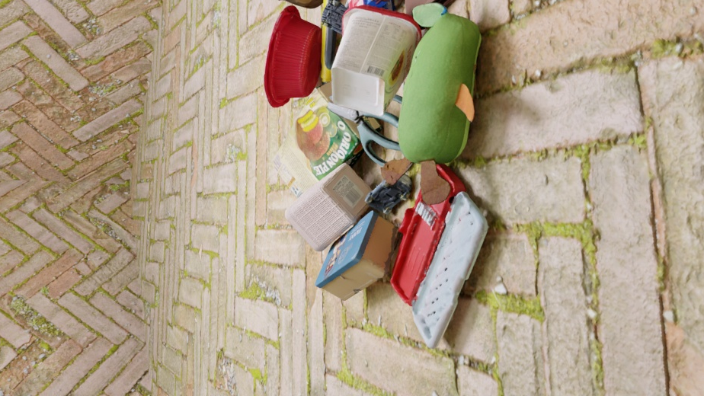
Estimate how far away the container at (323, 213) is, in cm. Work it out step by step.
Opposite edges: (300, 235), (362, 179)
Actual span: about 13.3 cm
Span in the image = sqrt((362 - 300)^2 + (235 - 179)^2) = 84 px
Focal length: about 700 px
Distance from the camera = focal length * actual span / span in the image = 700 * 13.3 / 84 = 110.8 cm
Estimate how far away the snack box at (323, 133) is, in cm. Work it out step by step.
Opposite edges: (277, 172), (356, 125)
Actual span: about 15.5 cm
Span in the image = sqrt((356 - 277)^2 + (172 - 125)^2) = 92 px
Distance from the camera = focal length * actual span / span in the image = 700 * 15.5 / 92 = 117.9 cm
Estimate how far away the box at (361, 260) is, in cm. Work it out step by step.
Opposite edges: (381, 215), (337, 297)
Actual span: about 14.0 cm
Span in the image = sqrt((381 - 337)^2 + (297 - 215)^2) = 93 px
Distance from the camera = focal length * actual span / span in the image = 700 * 14.0 / 93 = 105.4 cm
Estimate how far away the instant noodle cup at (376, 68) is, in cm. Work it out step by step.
Opposite edges: (385, 9), (360, 112)
Actual span: about 14.8 cm
Span in the image = sqrt((385 - 360)^2 + (112 - 9)^2) = 106 px
Distance from the camera = focal length * actual span / span in the image = 700 * 14.8 / 106 = 97.7 cm
